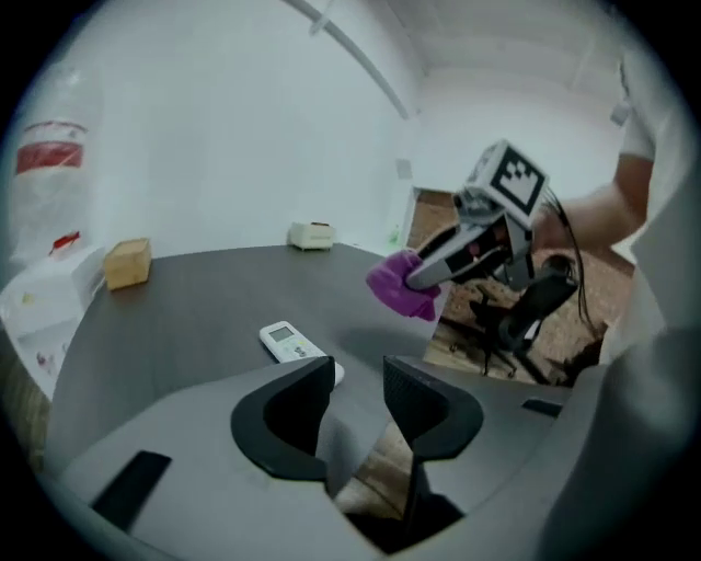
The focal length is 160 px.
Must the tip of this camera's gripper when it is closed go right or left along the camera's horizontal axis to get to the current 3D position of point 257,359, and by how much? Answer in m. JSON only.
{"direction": "left", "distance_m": 0.132}

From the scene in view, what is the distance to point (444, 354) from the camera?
1.238m

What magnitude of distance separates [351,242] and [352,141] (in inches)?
27.94

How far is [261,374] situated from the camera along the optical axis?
64 millimetres

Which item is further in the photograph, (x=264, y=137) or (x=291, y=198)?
(x=291, y=198)

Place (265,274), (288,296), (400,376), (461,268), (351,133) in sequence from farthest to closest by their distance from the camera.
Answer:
1. (351,133)
2. (265,274)
3. (288,296)
4. (461,268)
5. (400,376)

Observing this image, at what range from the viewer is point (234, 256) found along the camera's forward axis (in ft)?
1.738

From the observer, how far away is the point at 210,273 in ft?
1.239

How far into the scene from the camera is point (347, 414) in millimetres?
144

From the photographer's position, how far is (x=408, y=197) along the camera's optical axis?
1526 mm

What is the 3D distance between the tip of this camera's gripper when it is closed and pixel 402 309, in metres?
0.091

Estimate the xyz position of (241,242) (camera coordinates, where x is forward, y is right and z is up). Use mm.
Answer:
(646, -494, 159)

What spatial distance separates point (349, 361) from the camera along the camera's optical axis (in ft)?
0.714

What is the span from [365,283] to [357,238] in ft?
2.780

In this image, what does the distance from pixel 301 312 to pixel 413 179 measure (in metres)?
1.798

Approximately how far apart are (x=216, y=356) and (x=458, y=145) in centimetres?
211.6

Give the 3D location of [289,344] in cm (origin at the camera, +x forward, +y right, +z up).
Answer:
(20.1, -8.3, -8.8)

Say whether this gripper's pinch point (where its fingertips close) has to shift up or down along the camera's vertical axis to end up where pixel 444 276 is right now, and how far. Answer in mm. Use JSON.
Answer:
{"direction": "up", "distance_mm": 55}

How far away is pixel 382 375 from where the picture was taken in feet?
0.658

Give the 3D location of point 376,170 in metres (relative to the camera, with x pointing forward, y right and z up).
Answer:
(1.188, 0.192, 0.874)

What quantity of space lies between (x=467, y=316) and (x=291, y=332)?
1.775 metres

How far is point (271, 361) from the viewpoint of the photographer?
0.622ft

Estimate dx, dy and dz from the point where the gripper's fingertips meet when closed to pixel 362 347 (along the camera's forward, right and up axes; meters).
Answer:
(0.136, 0.007, -0.055)

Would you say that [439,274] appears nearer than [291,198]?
Yes

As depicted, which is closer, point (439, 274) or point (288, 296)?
point (439, 274)

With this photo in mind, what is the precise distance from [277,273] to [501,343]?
1.384 metres

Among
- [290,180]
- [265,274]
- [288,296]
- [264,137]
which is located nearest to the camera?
[288,296]
